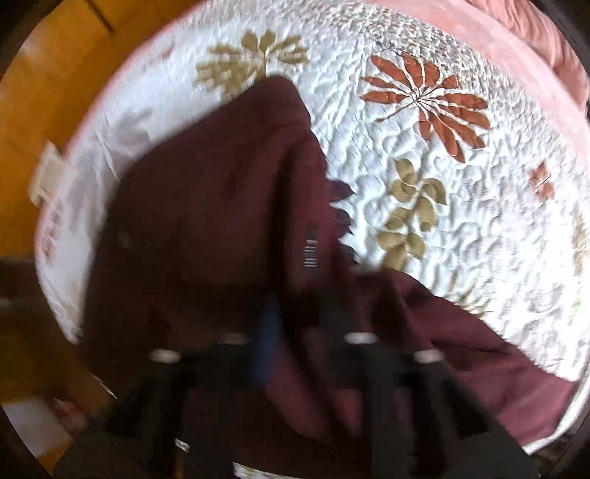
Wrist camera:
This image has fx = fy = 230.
Straight-line distance, the quilt at pixel (461, 206) to the small white label at pixel (311, 251): 14.1 centimetres.
Of point (440, 211) and the small white label at pixel (311, 251), the one nearer the lens is the small white label at pixel (311, 251).
Between point (266, 54) and the quilt at pixel (461, 206), the nearer to the camera turns out to be the quilt at pixel (461, 206).
